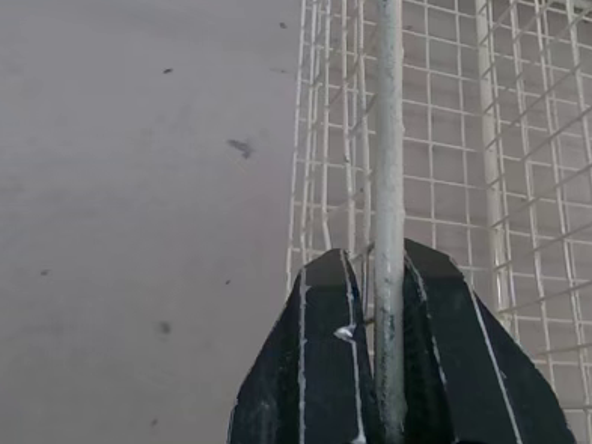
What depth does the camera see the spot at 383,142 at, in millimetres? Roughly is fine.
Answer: 83
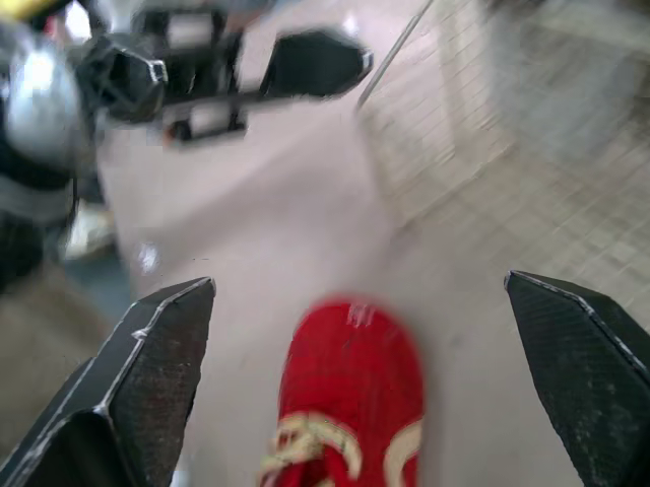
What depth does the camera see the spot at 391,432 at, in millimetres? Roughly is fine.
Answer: 187
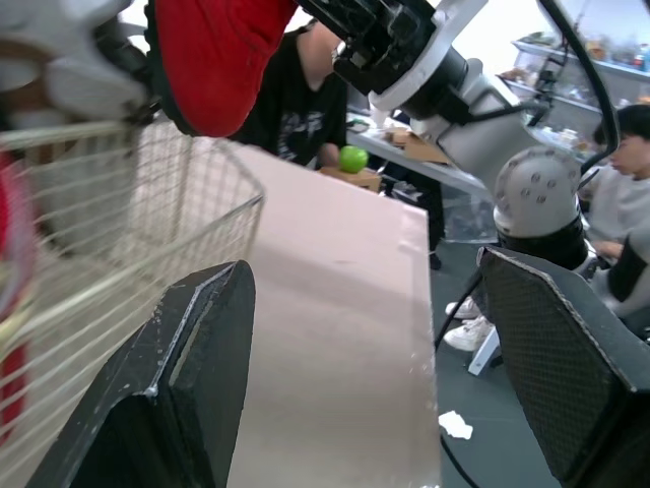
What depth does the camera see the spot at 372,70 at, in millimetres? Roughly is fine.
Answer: 225
